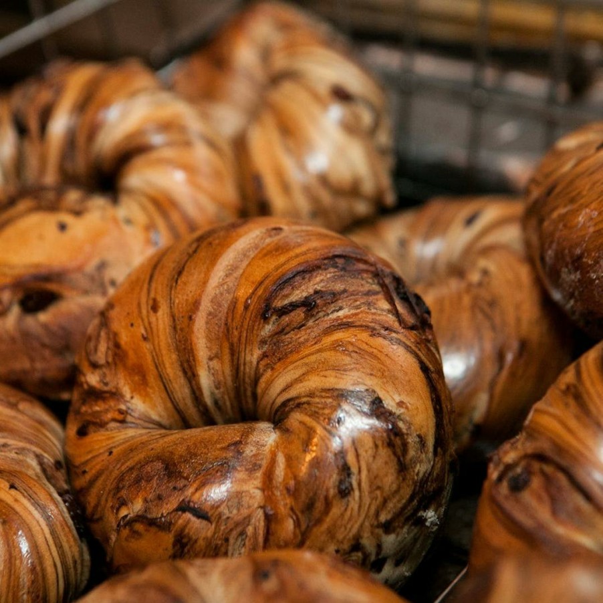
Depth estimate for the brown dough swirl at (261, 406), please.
36.2 cm

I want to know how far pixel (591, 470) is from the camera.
31.3 cm

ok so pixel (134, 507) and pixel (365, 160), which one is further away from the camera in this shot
pixel (365, 160)

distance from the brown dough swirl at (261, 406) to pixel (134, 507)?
4.5 cm

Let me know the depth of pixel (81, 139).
48.6 cm

